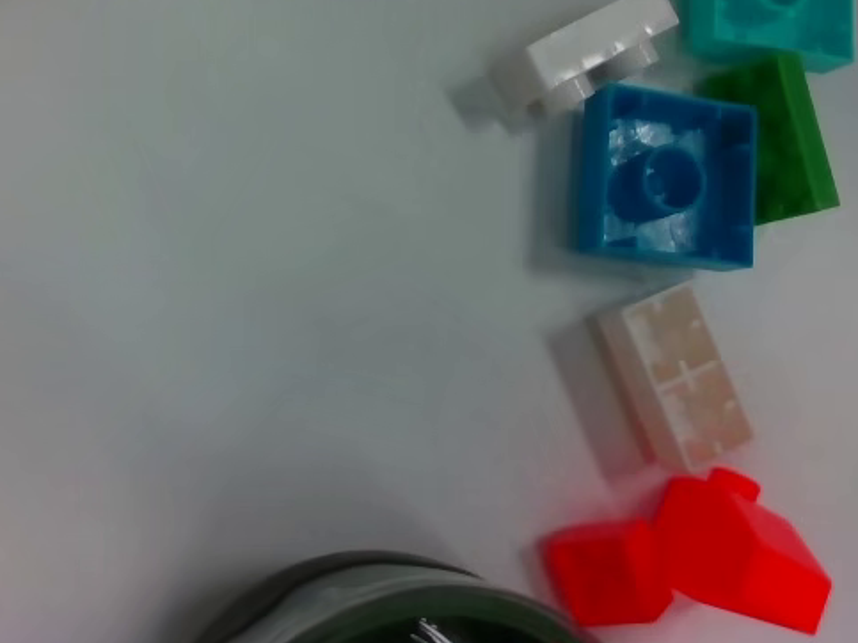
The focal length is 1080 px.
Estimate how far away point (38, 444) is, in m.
0.180
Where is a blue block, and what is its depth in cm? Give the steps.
Pixel: (668, 160)
Edge pixels: (580, 169), (754, 184)
Span in pixels = √((754 - 580)² + (184 - 169)²) = 175 px
Real span ≈ 3.3 cm
Depth = focal length × real span / span in pixels = 1080 × 3.3 / 175 = 20.4 cm
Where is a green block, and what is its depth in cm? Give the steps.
Pixel: (794, 173)
Edge pixels: (747, 66), (790, 217)
Span in pixels = √((790 - 747)² + (217 - 66)²) = 157 px
Real span ≈ 3.0 cm
Depth = focal length × real span / span in pixels = 1080 × 3.0 / 157 = 20.6 cm
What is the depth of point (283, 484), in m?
0.189
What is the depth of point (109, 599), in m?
0.179
